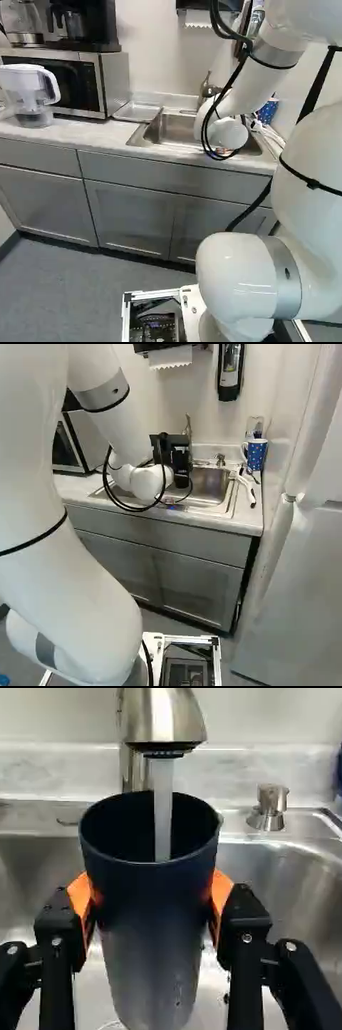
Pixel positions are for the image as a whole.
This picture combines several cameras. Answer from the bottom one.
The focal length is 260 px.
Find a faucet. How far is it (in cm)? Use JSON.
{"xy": [160, 708], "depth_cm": 14.2}
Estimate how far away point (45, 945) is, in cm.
11.9
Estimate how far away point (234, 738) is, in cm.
43.9
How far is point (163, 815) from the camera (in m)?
0.142
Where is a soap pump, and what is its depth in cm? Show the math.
Position in the image: (268, 806)
Endpoints: (264, 831), (270, 783)
Span in pixels = √((270 - 264)² + (831 - 783)²) = 48 px
Physical span ≈ 6.8 cm
Depth = focal length · physical span / span in pixels = 260 · 6.8 / 48 = 36.8 cm
